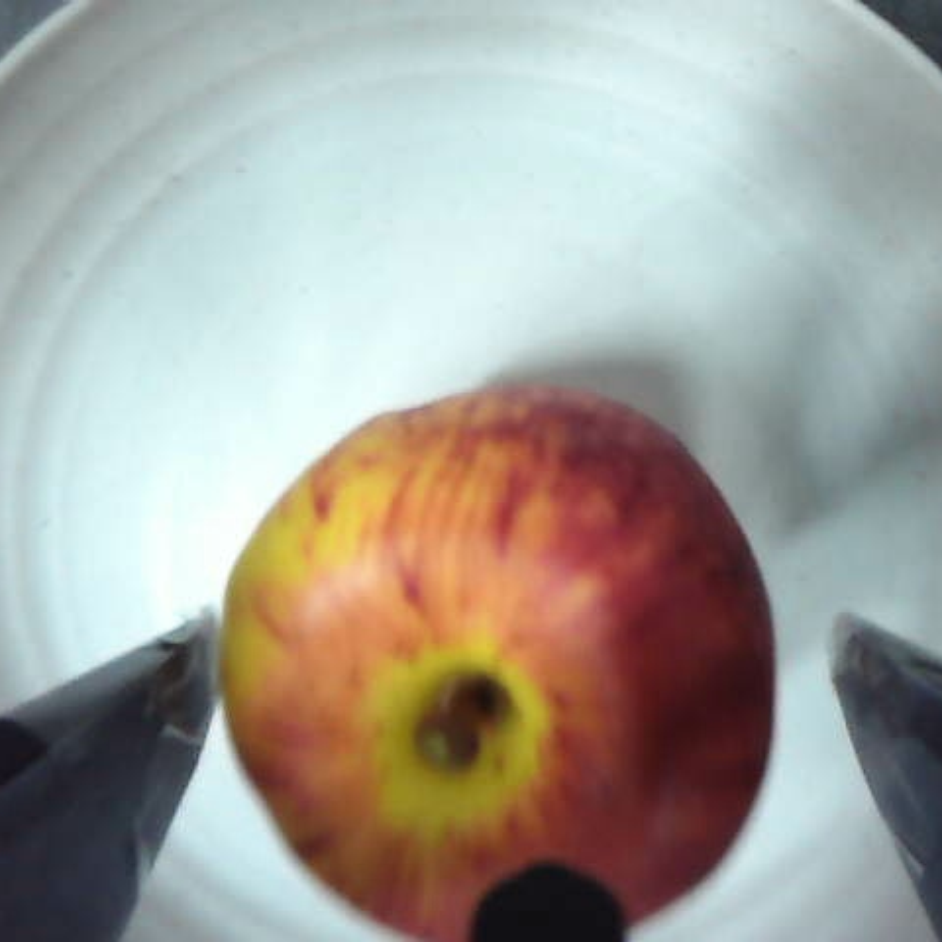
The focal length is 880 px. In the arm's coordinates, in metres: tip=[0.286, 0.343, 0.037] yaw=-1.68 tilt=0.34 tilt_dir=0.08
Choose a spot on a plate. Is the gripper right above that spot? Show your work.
Plate: at (185, 295)
Where the gripper would land: (533, 639)
Gap right in the image ≈ -0.063 m
Gap up in the image ≈ 0.054 m
Image right, in the arm's axes = (cos(yaw), sin(yaw)) = (cos(-1.68), sin(-1.68)) = (-0.109, -0.994)
Image up, in the arm's axes = (-sin(yaw), cos(yaw)) = (0.994, -0.109)
Move = gap right × image right + gap up × image up = -0.063 × (-0.109, -0.994) + 0.054 × (0.994, -0.109) = (0.061, 0.057) m
New position = tip + move = (0.286, 0.343) + (0.061, 0.057) = (0.347, 0.400) m
Distance to move = √(0.061² + 0.057²) = 0.083 m
Lined up (within 0.02 m)? 0.083 ≥ 0.02, so no
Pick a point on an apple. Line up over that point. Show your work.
Apple: at (497, 746)
Where the gripper would land: (533, 639)
Gap right in the image ≈ -0.002 m
Gap up in the image ≈ -0.003 m
Image right, in the arm's axes = (cos(yaw), sin(yaw)) = (cos(-1.68), sin(-1.68)) = (-0.109, -0.994)
Image up, in the arm's axes = (-sin(yaw), cos(yaw)) = (0.994, -0.109)
Move = gap right × image right + gap up × image up = -0.002 × (-0.109, -0.994) + (-0.003) × (0.994, -0.109) = (-0.003, 0.002) m
New position = tip + move = (0.286, 0.343) + (-0.003, 0.002) = (0.283, 0.345) m
Distance to move = √((-0.003)² + 0.002²) = 0.004 m
Lined up before moving (within 0.02 m)? 0.004 < 0.02, so yes
